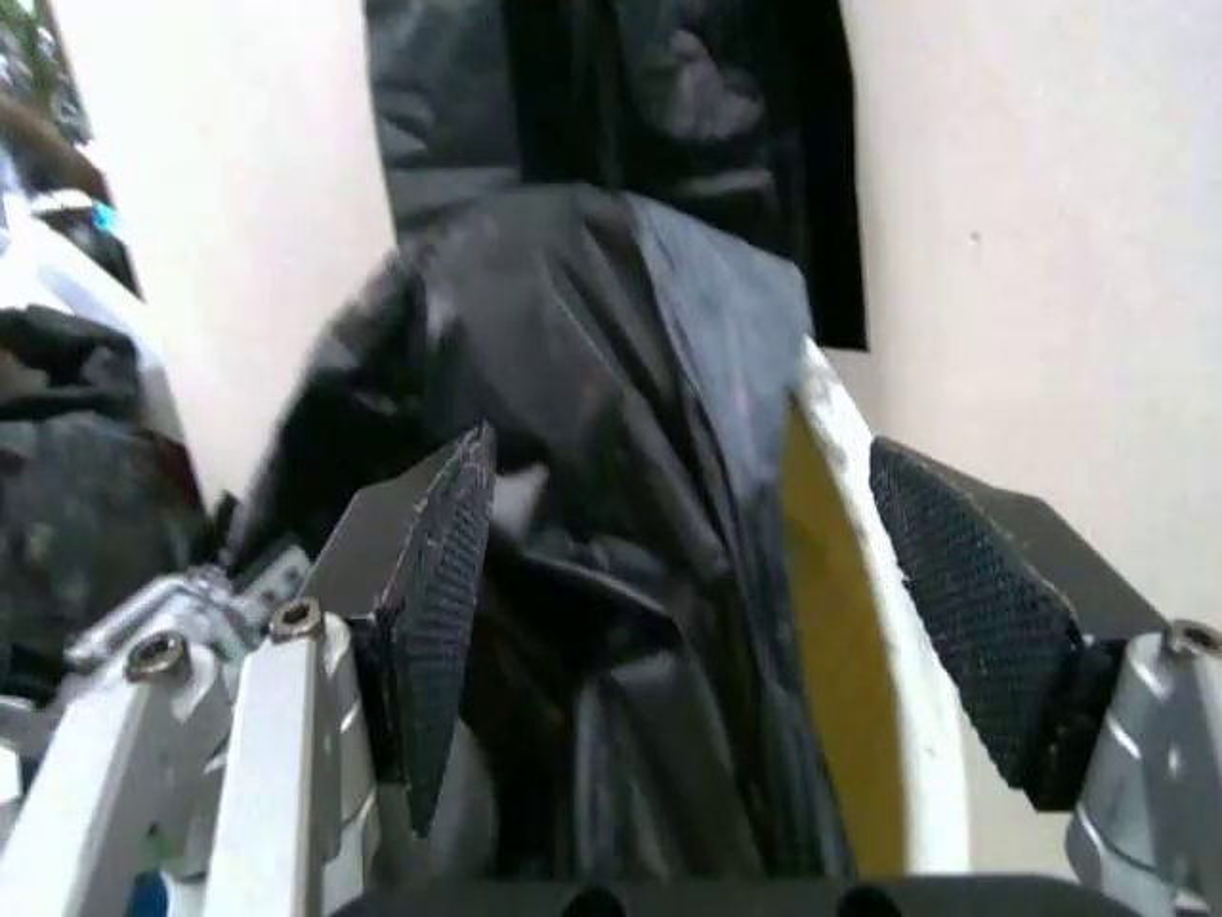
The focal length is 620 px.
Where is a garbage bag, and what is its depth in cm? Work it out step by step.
Location: (711, 106)
Edges: (386, 173), (854, 173)
Apparent size = 854 - 386 = 468 px
Actual size ~ 27.8 cm
Distance = focal length * actual size / apparent size = 620 * 27.8 / 468 = 36.8 cm
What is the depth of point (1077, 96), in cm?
35.0
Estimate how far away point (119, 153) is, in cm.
60.3
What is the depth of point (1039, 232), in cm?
37.2
